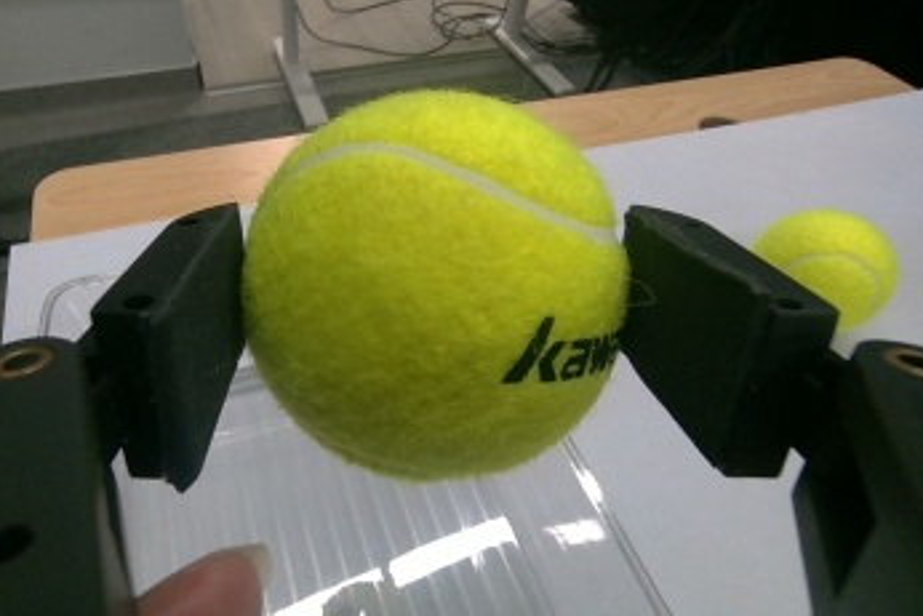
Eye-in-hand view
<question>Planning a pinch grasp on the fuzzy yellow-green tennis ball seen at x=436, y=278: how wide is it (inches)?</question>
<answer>2.1</answer>
